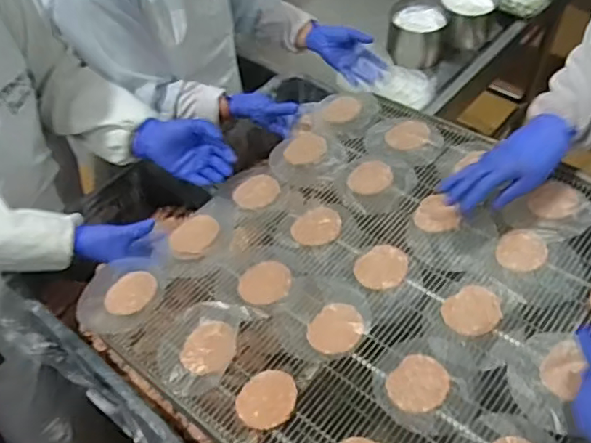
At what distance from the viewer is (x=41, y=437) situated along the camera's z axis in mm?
1056

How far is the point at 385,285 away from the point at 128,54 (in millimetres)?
596

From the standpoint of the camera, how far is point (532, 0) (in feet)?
4.86

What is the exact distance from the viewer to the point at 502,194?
797 millimetres

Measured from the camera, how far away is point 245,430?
0.65 meters

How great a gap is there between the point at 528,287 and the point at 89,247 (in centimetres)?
61.0

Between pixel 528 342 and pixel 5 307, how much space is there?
831 millimetres

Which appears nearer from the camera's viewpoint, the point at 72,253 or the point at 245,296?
the point at 245,296

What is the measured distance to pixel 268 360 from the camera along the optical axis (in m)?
0.70

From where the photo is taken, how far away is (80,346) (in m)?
0.90

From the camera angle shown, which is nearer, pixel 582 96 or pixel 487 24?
pixel 582 96

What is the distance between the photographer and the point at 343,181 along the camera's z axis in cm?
91.3

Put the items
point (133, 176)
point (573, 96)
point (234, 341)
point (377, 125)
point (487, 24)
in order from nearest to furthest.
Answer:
point (234, 341) < point (573, 96) < point (377, 125) < point (133, 176) < point (487, 24)

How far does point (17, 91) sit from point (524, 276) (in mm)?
792

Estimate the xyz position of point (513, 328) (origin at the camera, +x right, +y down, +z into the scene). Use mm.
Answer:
(266, 130, 699)

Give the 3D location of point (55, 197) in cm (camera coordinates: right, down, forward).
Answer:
(-43.7, -4.4, 108.2)

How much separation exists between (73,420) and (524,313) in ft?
2.74

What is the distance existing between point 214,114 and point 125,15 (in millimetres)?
216

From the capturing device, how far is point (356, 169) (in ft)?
3.01

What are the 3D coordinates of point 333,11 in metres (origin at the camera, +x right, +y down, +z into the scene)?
(0.099, -0.542, 1.508)

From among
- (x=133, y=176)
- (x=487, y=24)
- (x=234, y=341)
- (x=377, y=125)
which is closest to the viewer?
(x=234, y=341)

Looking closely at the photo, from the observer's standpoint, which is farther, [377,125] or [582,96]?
[377,125]

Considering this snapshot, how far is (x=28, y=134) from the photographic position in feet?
3.16
